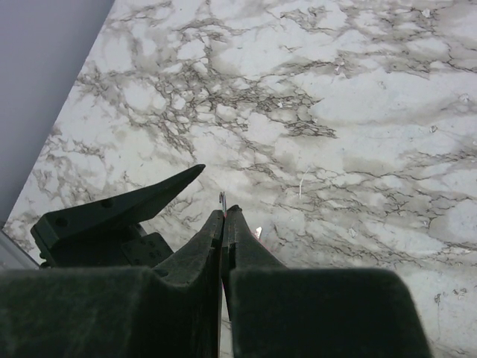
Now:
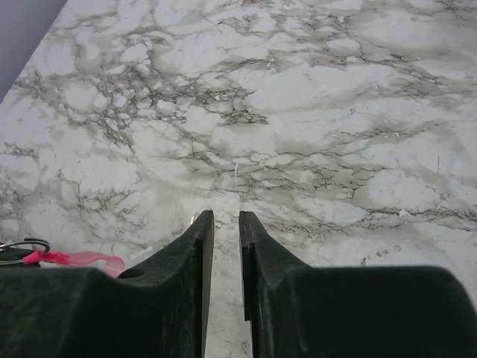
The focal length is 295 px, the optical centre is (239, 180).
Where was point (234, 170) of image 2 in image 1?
[299, 186]
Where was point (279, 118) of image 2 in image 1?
[348, 132]
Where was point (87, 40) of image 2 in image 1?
[143, 34]
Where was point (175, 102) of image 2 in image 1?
[235, 107]
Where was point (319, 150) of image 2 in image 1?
[392, 171]
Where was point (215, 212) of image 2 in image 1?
[279, 228]
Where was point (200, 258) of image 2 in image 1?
on the gripper
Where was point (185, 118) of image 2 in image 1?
[246, 126]
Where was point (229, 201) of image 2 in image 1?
[294, 219]
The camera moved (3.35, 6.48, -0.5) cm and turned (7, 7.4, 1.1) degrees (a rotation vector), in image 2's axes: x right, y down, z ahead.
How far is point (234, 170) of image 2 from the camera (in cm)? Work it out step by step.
Same point in image 1: (299, 186)
Lens distortion: small
With the camera's turn undone = (299, 186) rotated by (-7, -7.4, -1.1) degrees = (261, 221)
Parallax in y = 221 − 170 = 51 px
Pixels from centre = 221 − 180 = 41 px
Depth = (focal length × move down − pixels from centre × move ahead) / parallax = (295 × 6.48 − 41 × (-0.5)) / 51 = (1911.6 − (-20.5)) / 51 = 1932.1 / 51 = 37.9 cm
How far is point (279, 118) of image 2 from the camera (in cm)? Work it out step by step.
Same point in image 1: (348, 132)
Lens distortion: small
With the camera's turn undone = (348, 132) rotated by (-7, -7.4, -1.1) degrees = (305, 168)
Parallax in y = 168 − 118 = 50 px
Pixels from centre = 168 − 180 = -12 px
Depth = (focal length × move down − pixels from centre × move ahead) / parallax = (295 × 6.48 − (-12) × (-0.5)) / 50 = (1911.6 − 6) / 50 = 1905.6 / 50 = 38.1 cm
